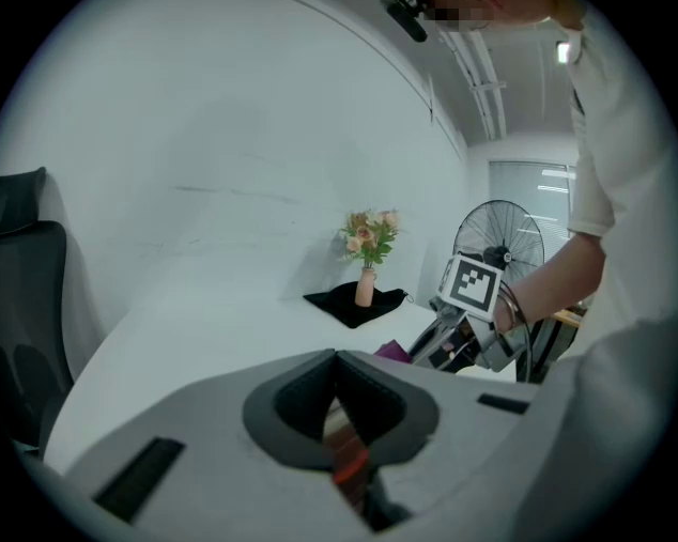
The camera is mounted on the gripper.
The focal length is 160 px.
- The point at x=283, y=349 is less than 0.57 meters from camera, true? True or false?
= True.
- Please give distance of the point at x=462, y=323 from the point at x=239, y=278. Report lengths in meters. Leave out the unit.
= 0.502
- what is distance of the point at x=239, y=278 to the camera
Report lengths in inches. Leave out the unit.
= 16.3
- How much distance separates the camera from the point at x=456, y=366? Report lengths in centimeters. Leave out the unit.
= 18.5
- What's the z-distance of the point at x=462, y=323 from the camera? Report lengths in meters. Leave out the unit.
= 0.163
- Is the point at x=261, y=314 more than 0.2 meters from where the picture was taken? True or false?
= True.
